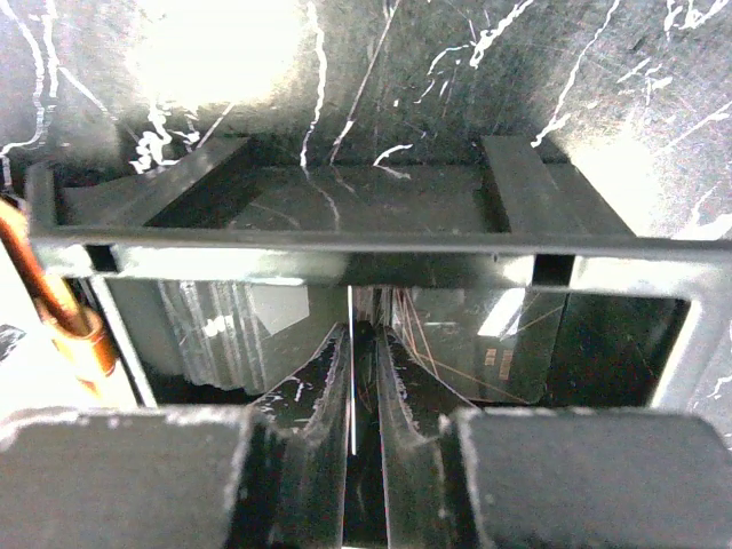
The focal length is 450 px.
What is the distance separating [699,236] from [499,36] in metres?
0.099

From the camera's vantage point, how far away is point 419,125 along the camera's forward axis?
0.146m

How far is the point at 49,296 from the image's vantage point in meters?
0.159

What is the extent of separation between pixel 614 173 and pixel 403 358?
0.098 metres

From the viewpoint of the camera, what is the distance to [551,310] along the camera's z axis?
15.8cm

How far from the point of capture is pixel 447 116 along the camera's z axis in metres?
0.144

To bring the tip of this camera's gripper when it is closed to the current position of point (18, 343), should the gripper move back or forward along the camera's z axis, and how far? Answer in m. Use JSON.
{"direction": "forward", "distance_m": 0.061}

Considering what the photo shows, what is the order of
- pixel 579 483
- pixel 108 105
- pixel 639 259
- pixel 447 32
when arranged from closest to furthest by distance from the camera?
pixel 579 483 → pixel 639 259 → pixel 447 32 → pixel 108 105

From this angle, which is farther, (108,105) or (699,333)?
(108,105)

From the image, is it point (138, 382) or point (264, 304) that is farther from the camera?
point (264, 304)

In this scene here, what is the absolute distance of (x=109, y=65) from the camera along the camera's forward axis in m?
0.147

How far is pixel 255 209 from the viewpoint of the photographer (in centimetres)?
12.2

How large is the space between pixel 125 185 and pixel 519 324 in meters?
0.134

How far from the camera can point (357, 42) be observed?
13.5cm

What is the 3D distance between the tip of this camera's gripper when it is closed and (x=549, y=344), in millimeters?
70

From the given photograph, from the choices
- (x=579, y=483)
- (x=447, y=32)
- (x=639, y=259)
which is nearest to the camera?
(x=579, y=483)

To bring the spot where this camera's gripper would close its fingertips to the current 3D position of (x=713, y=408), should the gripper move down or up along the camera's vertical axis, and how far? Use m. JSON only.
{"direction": "down", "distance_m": 0.038}

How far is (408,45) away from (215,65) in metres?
0.062

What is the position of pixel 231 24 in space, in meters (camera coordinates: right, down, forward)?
(-0.043, -0.078, 0.136)

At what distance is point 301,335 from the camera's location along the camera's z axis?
0.571 feet

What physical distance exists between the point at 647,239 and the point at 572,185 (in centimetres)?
5.3

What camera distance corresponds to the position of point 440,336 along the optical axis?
0.560ft

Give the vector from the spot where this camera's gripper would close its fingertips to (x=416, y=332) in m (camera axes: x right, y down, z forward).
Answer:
(0.019, 0.001, 0.021)

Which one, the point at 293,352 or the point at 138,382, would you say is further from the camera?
the point at 293,352

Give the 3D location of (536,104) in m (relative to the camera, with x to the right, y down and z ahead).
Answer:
(0.052, -0.054, 0.139)

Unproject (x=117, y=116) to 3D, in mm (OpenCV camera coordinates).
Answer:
(-89, -58, 156)

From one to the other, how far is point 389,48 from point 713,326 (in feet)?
0.365
